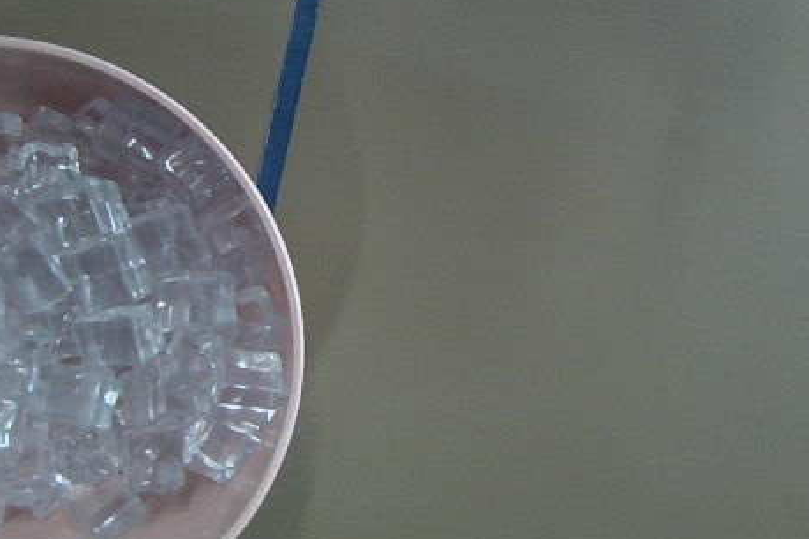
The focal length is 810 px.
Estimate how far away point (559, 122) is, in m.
0.36
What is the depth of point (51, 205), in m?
0.30
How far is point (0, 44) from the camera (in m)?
0.26
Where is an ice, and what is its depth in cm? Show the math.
Location: (104, 509)
Edges: (87, 487), (124, 534)
Apparent size = √((124 - 87)² + (534 - 487)²) = 60 px
True size ≈ 2.3 cm
Depth = focal length × true size / apparent size = 810 × 2.3 / 60 = 31.0 cm
